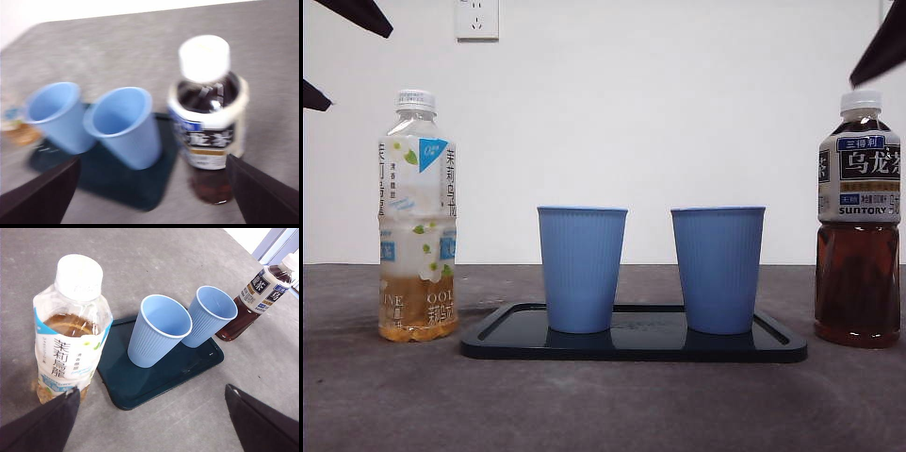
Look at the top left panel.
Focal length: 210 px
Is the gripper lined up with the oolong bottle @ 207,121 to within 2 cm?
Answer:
Nope
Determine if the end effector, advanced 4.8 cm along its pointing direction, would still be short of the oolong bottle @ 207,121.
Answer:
Nope
